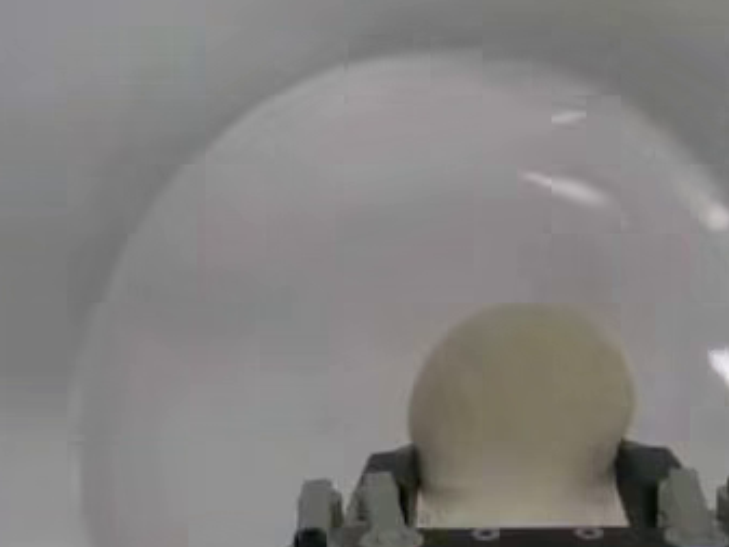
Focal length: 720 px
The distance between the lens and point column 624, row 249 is thirty-two centimetres.
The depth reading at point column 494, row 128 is thirty-one centimetres.
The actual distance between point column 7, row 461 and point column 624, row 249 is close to twenty-eight centimetres.
